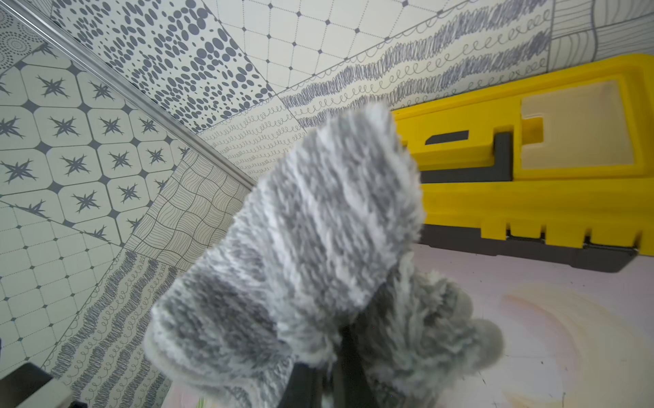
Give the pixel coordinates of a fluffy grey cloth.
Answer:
(318, 230)

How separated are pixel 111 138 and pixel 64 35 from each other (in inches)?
8.28

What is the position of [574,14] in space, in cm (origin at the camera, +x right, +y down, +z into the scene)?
(27.0, -18.7, 24.6)

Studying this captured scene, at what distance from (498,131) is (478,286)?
0.702 ft

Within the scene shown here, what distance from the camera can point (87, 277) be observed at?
53.1 cm

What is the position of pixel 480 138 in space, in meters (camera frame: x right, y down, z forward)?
(0.177, -0.065, 0.260)

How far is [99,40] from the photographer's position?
49.7 centimetres

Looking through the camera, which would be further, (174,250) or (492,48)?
(174,250)

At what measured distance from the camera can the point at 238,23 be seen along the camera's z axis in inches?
14.57

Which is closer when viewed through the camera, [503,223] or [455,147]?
[503,223]

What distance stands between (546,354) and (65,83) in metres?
0.98

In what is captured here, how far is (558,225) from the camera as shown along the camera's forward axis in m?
0.21

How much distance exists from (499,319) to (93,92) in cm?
92.3

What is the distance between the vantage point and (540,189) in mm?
201

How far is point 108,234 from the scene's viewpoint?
1.846ft

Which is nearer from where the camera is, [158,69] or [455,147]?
[455,147]

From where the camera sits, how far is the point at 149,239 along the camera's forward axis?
24.75 inches

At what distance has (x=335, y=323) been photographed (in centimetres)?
7.6
